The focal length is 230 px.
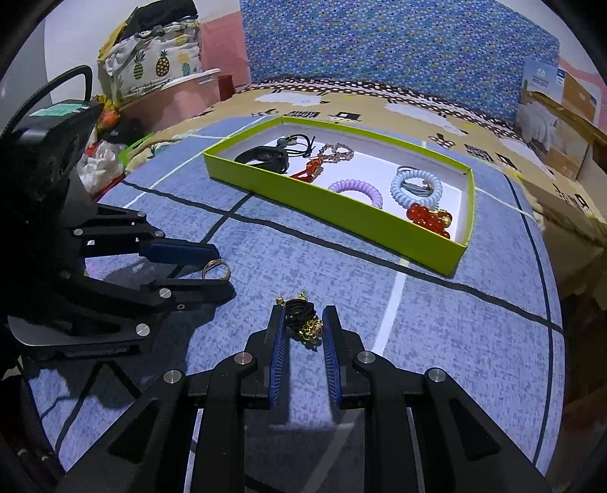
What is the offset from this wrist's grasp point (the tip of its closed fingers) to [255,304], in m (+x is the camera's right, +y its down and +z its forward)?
(-0.030, -0.005, 0.016)

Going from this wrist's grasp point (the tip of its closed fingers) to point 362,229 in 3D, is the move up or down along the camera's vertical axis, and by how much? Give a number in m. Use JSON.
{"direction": "up", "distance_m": 0.056}

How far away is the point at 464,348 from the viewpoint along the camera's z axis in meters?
0.113

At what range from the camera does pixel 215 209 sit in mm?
213

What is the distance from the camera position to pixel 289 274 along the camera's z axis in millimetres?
160

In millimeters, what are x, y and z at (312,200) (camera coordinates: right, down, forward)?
(9, -43, 185)

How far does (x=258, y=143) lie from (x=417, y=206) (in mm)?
237

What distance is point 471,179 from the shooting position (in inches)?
7.45

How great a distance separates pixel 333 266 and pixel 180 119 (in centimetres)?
110.9

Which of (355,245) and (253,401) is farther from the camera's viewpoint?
(355,245)

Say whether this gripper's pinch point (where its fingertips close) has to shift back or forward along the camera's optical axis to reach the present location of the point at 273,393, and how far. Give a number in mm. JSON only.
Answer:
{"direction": "back", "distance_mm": 60}

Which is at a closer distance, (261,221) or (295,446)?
(295,446)

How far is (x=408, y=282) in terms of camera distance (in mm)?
150

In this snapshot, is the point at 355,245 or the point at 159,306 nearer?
the point at 159,306

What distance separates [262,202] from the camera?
8.45 inches

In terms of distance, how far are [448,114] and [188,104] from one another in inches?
47.63

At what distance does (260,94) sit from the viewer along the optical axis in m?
0.914

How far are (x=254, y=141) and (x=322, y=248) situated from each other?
21.3 cm

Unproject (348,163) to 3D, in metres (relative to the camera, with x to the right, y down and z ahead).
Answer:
(0.055, -0.109, 0.261)

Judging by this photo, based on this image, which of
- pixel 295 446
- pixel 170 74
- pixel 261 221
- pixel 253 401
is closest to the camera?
pixel 253 401

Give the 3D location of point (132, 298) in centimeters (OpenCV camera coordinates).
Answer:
(-8.2, 2.1, 9.1)

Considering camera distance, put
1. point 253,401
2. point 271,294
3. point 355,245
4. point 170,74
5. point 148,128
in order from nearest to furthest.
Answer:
point 253,401 < point 271,294 < point 355,245 < point 170,74 < point 148,128

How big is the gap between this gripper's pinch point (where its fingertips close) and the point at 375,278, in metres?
0.058

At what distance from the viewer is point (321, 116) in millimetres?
614

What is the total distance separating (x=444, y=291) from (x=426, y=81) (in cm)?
135.0

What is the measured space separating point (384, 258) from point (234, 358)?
0.418ft

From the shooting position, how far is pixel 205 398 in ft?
0.206
